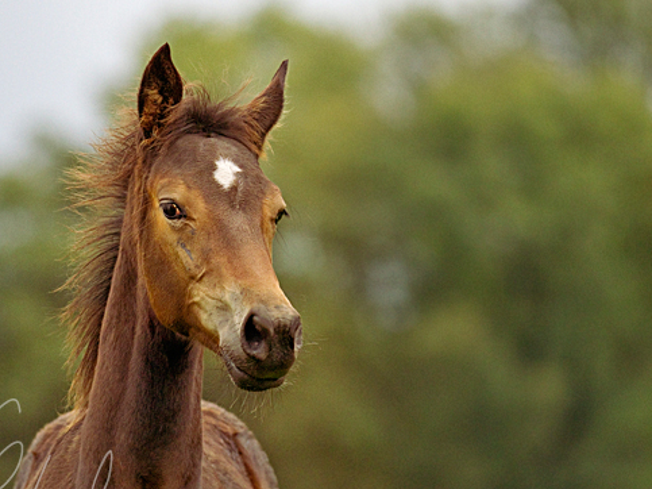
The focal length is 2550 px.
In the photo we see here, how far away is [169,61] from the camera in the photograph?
11735 millimetres

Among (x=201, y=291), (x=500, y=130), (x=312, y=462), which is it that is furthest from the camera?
(x=500, y=130)

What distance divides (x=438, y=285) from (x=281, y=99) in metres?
59.5

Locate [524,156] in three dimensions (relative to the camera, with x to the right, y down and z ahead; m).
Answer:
(6.05, -2.69, 77.65)

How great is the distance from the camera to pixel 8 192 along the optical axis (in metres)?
68.6

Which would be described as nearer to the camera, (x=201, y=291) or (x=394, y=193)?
(x=201, y=291)

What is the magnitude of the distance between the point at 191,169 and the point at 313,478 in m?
54.8

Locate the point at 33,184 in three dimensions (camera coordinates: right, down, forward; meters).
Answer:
(-7.90, -1.62, 69.01)

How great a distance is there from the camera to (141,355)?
11589mm

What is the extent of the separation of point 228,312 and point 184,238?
0.59 metres

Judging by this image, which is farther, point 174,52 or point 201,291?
point 174,52

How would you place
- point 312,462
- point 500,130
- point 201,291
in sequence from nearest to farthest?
point 201,291 < point 312,462 < point 500,130

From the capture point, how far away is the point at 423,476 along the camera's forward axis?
68.2 metres

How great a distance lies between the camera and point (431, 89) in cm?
7898

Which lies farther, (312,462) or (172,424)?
(312,462)

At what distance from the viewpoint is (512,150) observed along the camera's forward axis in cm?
7754

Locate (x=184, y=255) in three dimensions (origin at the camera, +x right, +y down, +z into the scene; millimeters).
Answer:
(-618, 50, 11141)

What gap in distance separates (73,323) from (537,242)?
5991cm

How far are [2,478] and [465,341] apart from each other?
54.6ft

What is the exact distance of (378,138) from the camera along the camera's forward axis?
73.9 meters

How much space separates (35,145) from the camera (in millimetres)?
70459

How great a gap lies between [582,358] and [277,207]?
6061cm

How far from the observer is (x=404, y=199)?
71.2 meters
